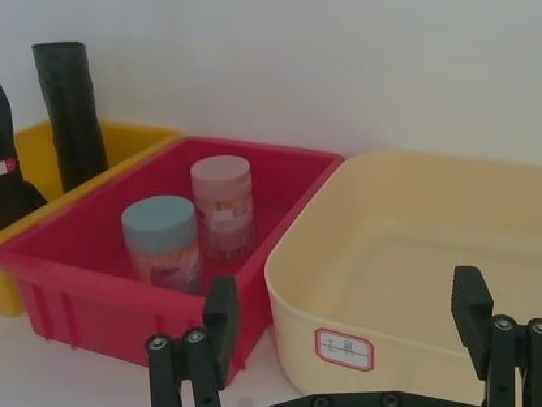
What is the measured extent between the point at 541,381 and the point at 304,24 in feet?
1.286

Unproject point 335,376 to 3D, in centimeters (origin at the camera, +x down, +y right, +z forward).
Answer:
(9.4, 3.6, 28.1)

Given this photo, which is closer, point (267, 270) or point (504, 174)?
point (267, 270)

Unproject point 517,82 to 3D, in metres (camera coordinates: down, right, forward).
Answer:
(-0.101, 0.206, 0.403)

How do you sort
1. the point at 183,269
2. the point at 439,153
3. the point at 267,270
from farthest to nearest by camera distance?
the point at 439,153
the point at 183,269
the point at 267,270

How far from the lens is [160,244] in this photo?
0.349 meters

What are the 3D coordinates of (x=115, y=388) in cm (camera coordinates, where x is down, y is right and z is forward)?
(11.8, -9.9, 34.6)

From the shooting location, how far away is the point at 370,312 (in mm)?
391

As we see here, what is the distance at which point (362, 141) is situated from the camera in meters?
0.483

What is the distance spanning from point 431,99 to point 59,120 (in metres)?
0.349

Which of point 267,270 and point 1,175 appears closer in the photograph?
point 267,270

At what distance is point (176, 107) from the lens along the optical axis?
1.816 feet

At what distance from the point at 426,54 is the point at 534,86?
0.094m

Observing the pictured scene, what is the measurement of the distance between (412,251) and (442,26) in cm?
19.6

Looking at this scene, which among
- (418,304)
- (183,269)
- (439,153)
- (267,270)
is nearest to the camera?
(267,270)

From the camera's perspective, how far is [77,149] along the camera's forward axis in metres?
0.516

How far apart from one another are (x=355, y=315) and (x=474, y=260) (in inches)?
4.90

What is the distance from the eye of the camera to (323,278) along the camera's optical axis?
0.414 metres

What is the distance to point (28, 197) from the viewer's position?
1.487 ft

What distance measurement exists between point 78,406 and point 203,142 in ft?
0.896

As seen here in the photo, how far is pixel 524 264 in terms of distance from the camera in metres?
0.419

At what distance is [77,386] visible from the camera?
1.148 ft

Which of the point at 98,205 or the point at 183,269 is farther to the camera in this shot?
the point at 98,205
